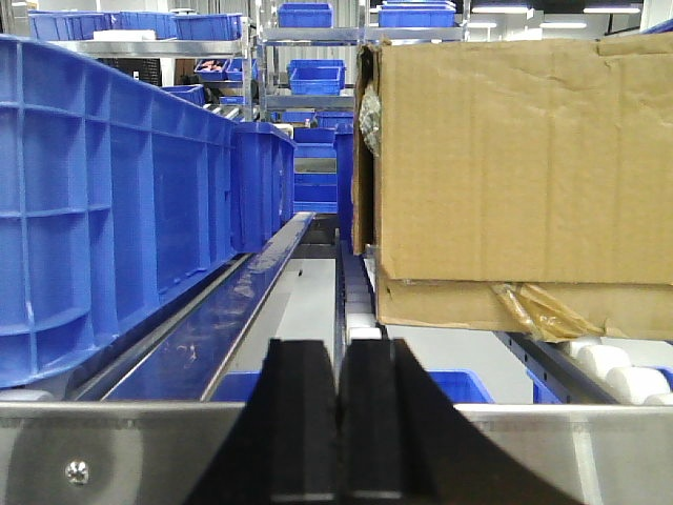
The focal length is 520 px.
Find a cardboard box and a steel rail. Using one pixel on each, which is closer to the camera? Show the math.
Cardboard box: pixel (514, 158), depth ≈ 33.5 cm
Steel rail: pixel (105, 453), depth ≈ 22.5 cm
Comparison: 22.5 < 33.5
Closer to the camera: steel rail
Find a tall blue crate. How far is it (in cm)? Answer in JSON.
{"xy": [105, 201], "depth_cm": 29.8}
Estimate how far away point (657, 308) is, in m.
0.339
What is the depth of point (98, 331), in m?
0.298
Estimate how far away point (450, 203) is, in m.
0.342
